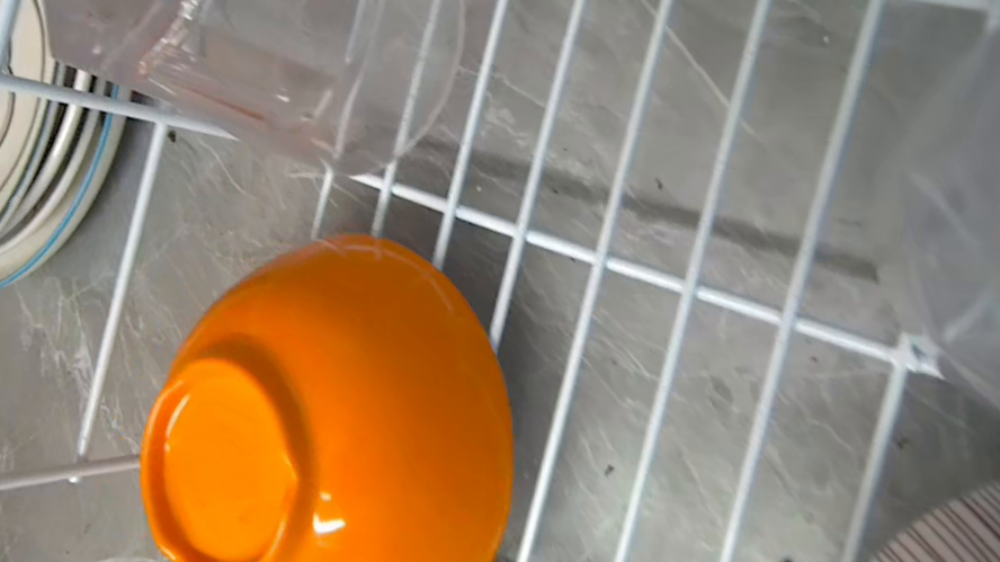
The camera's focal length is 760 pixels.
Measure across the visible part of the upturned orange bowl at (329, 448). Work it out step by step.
True span ≈ 10.1 cm
Opposite edges: (141, 454), (512, 438)
Span in the image = √((512 − 141)² + (454 − 438)²) = 371 px
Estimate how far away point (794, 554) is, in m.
0.202
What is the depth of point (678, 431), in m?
0.220
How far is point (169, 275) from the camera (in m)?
0.326
